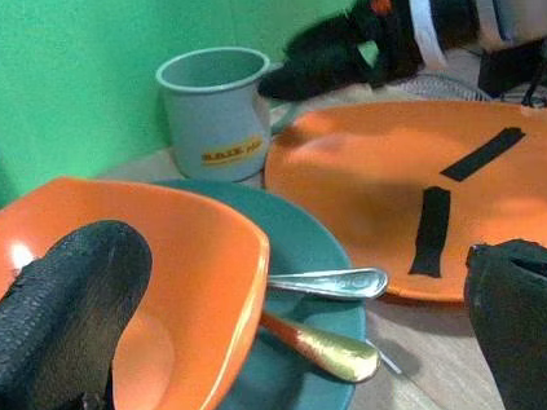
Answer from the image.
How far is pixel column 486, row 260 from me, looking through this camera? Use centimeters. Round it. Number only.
9
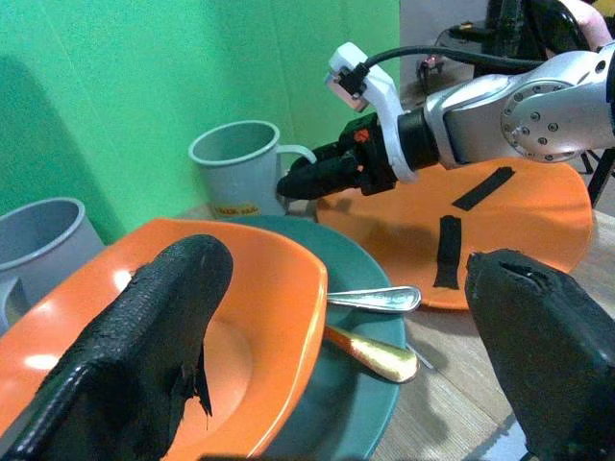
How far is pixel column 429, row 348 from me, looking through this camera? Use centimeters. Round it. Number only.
25
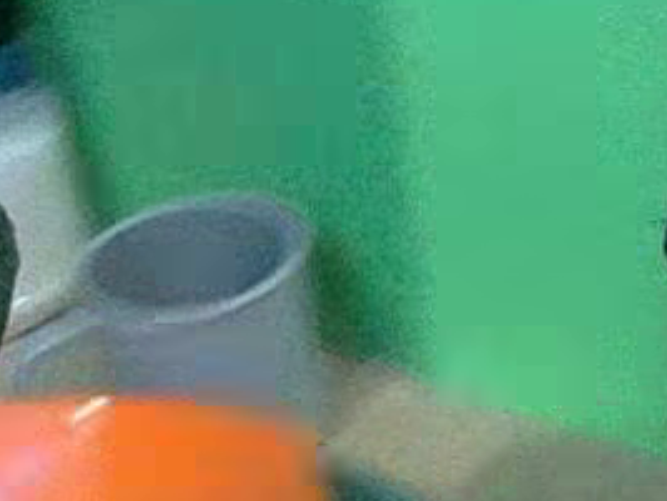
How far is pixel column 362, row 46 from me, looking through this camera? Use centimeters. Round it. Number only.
34
